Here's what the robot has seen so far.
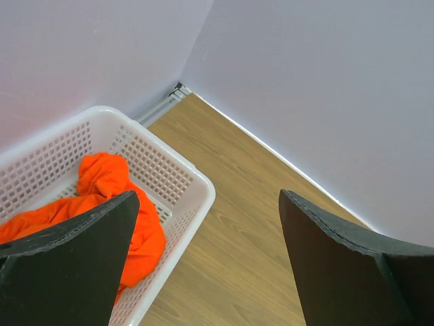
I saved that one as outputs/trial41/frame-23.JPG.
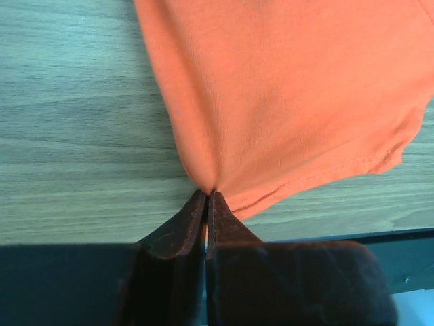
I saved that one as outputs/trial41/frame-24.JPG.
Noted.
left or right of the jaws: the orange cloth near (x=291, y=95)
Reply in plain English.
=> Going by the photo, right.
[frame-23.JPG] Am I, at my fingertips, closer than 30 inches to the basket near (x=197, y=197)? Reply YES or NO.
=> YES
